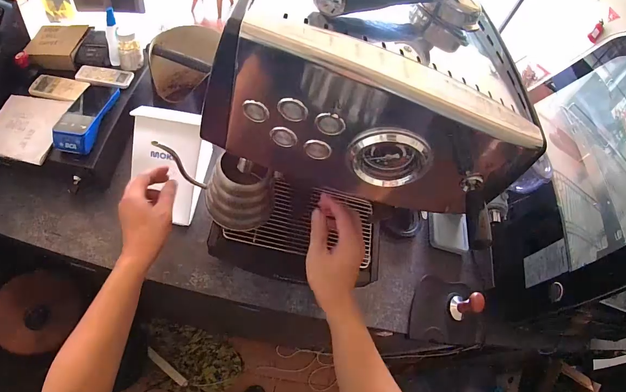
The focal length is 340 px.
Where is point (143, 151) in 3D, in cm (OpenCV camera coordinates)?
(-28.6, -8.3, 52.0)

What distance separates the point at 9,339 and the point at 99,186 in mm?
548

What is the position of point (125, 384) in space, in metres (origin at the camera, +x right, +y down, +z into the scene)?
(-0.749, 0.785, 1.066)

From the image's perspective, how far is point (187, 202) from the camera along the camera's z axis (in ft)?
1.881

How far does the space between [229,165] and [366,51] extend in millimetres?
284

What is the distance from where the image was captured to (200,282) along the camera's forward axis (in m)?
0.580

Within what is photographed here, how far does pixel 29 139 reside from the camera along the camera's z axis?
0.476 m

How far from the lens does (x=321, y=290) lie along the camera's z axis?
0.405m

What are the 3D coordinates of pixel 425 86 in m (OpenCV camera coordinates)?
(0.081, -0.076, 0.217)

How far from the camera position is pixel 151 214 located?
0.395m

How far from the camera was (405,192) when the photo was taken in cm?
41.5

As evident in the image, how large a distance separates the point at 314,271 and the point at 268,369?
1.112 metres

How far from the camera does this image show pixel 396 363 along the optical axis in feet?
3.557

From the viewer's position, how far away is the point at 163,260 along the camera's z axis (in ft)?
1.896

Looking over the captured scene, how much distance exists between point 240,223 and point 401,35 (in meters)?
0.366

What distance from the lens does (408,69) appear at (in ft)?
0.708
